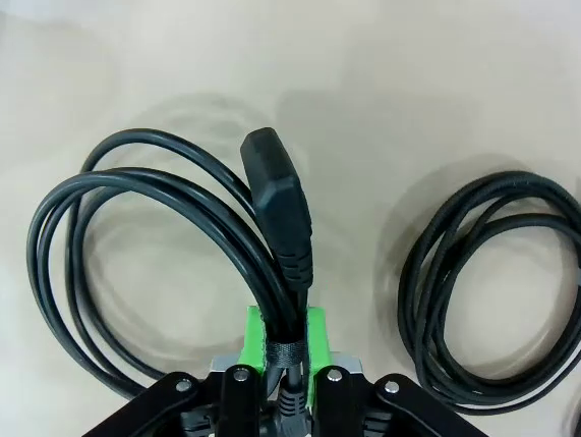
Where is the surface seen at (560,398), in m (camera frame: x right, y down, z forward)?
(0.191, 0.126, 0.185)

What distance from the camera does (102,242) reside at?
0.199 meters

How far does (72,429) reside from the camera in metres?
0.238

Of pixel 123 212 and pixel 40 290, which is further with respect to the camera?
pixel 123 212

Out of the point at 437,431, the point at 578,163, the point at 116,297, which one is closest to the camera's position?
the point at 437,431

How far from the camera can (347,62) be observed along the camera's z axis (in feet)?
0.549

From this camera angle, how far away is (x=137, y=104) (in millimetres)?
183

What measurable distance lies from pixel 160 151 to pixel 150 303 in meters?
0.089

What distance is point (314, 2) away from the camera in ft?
0.536

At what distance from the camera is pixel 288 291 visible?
0.432 feet

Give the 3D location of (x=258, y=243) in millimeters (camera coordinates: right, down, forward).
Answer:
(-11, 9, 130)

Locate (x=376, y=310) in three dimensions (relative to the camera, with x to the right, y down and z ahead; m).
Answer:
(0.046, 0.048, 0.187)

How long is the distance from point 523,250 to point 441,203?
0.057 m

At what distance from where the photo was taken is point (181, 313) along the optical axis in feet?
0.659

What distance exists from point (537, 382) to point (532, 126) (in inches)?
5.84

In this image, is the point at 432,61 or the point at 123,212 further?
the point at 123,212

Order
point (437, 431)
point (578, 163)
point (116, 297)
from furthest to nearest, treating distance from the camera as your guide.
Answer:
point (116, 297) → point (578, 163) → point (437, 431)

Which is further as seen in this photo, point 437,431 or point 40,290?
point 40,290

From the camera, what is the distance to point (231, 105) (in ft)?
0.582

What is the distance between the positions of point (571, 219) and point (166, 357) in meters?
0.248

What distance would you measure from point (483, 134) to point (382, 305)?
10.3 cm

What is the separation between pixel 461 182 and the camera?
17.1 cm

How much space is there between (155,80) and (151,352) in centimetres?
16.2
